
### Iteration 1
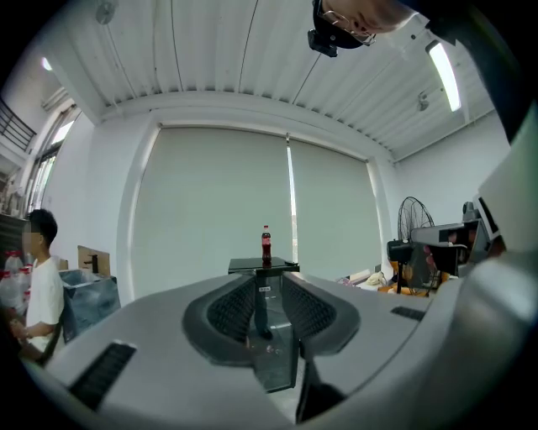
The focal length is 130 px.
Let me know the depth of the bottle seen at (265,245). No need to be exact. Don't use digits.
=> Seventy-nine centimetres
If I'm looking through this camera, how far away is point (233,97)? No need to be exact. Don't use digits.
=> One hundred eighteen centimetres
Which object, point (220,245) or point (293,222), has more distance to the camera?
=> Point (293,222)
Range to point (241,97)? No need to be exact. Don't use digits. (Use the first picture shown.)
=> One hundred twenty-one centimetres

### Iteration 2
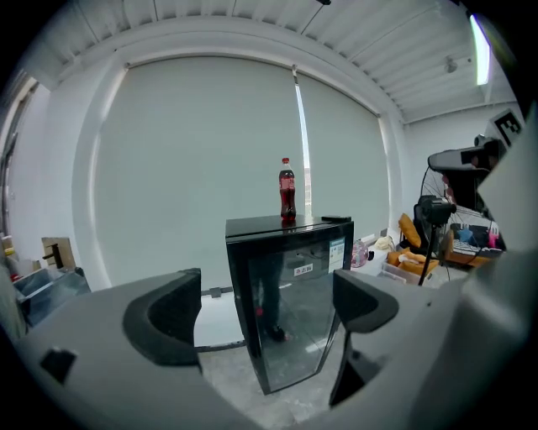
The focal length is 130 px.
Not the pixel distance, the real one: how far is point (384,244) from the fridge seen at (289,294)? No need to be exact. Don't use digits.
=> One hundred eighty-six centimetres

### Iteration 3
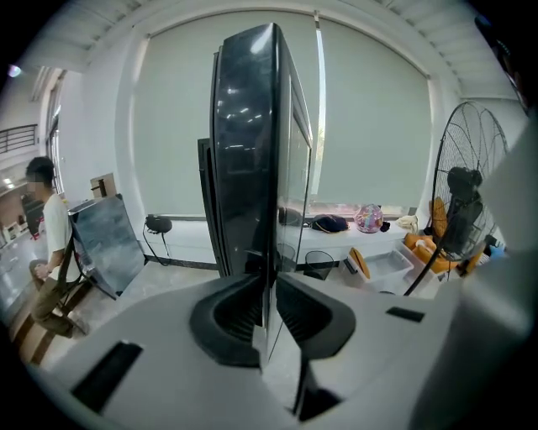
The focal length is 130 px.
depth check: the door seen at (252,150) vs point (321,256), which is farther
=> Point (321,256)
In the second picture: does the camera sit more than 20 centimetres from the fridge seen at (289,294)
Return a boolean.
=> True
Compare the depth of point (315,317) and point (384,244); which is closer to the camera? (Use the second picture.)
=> Point (315,317)
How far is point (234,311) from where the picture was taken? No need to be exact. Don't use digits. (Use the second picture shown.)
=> Seventy-five centimetres
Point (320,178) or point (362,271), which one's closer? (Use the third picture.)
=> Point (362,271)
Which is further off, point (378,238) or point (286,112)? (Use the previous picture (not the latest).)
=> Point (378,238)
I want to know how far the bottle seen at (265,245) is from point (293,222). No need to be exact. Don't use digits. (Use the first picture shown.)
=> Sixty-six centimetres
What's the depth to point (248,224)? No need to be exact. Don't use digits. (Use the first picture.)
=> One hundred twenty-four centimetres
